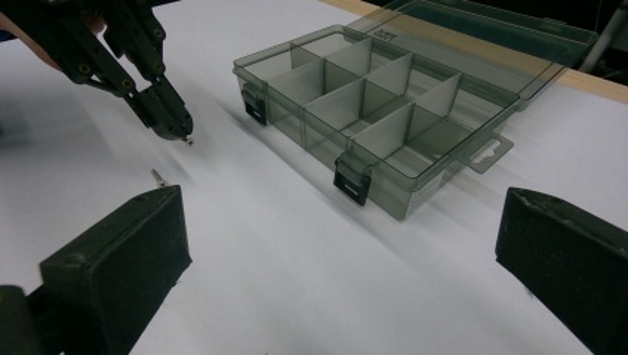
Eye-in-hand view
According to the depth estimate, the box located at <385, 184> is 19.4cm from the camera.
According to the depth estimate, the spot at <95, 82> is 19.6cm from the camera.
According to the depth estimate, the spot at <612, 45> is 120.6cm from the camera.
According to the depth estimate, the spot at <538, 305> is 16.9cm from the camera.
